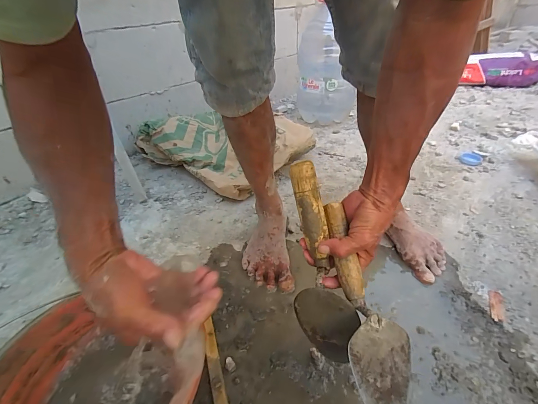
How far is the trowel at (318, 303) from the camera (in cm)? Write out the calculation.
Edge pixels: (289, 170), (346, 363)
Actual span ≈ 26.6 cm
Span in the image = √((346 − 289)² + (363 − 170)²) = 201 px
Focal length ≈ 280 px
Distance = focal length × actual span / span in the image = 280 × 26.6 / 201 = 37.1 cm
